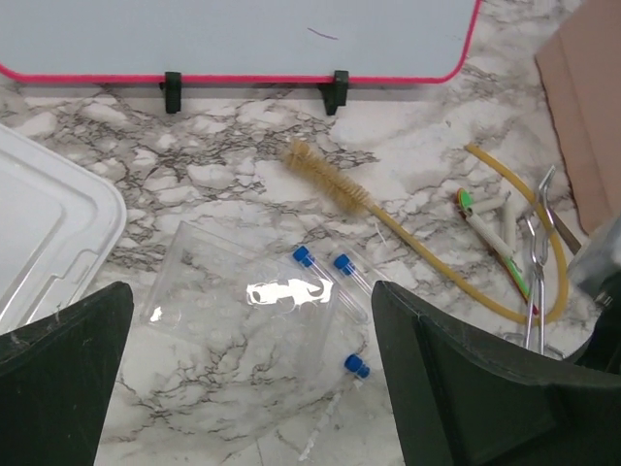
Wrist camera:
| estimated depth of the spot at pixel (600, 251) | 15.8 cm. |
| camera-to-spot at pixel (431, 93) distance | 46.9 cm. |
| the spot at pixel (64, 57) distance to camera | 30.5 cm. |
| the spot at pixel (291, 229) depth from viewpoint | 36.7 cm. |
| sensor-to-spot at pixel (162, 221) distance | 33.0 cm. |
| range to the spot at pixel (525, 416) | 6.6 cm. |
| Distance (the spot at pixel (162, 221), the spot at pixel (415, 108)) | 28.9 cm. |
